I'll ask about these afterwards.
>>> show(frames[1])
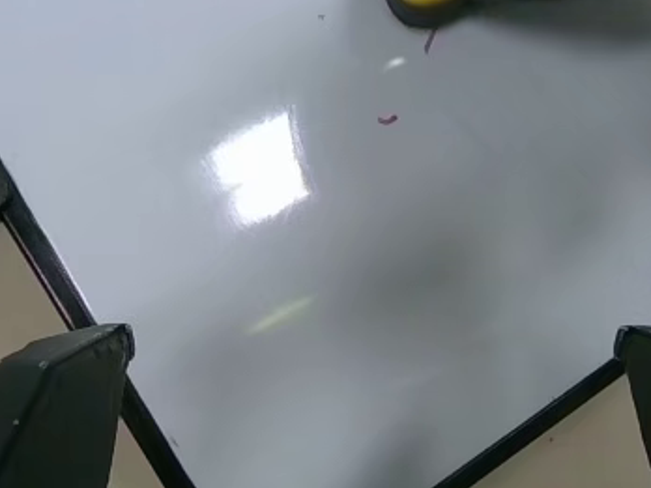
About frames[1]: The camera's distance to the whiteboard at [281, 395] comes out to 0.138 m.
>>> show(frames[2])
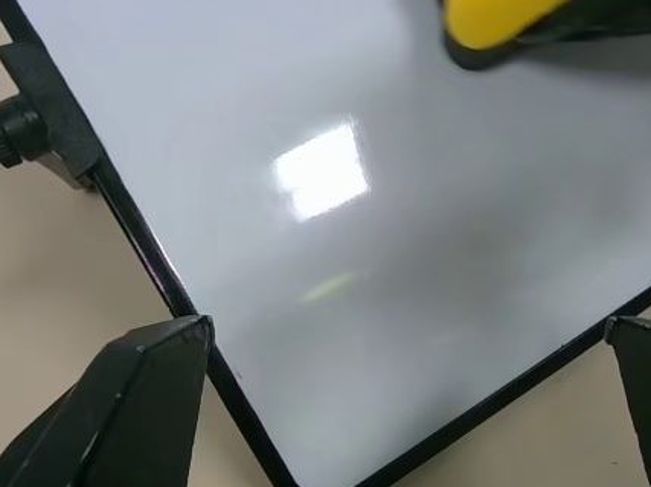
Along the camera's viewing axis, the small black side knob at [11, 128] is 0.120 m out.
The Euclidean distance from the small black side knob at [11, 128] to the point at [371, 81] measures 0.076 m.
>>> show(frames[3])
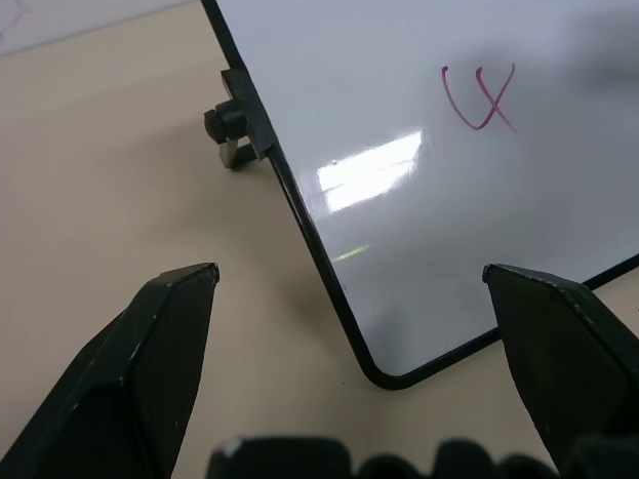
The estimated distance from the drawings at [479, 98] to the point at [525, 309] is 0.108 m.
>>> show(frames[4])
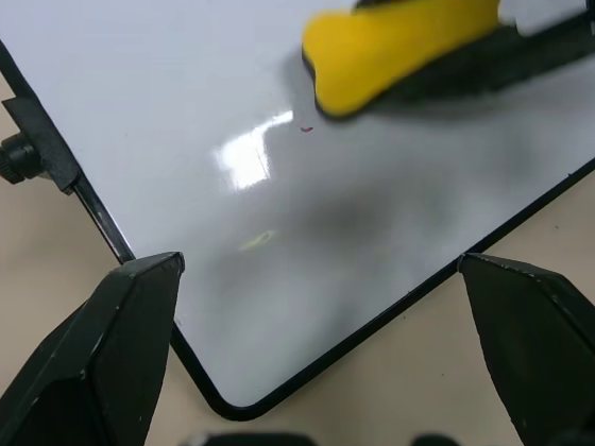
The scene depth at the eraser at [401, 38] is 0.142 m.
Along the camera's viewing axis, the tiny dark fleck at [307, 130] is 0.150 m out.
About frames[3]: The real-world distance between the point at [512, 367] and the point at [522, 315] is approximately 0.013 m.
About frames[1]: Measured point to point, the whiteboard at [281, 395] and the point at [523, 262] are 0.057 m apart.
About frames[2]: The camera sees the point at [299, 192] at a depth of 0.134 m.
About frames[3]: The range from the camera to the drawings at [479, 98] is 0.163 m.
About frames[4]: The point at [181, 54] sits 0.141 m from the camera.
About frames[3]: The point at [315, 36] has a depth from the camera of 0.154 m.
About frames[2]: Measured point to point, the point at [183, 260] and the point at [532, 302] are 0.078 m apart.
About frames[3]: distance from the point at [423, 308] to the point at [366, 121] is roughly 0.073 m
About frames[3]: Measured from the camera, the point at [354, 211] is 0.149 m away.
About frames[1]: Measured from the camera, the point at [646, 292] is 0.157 m away.
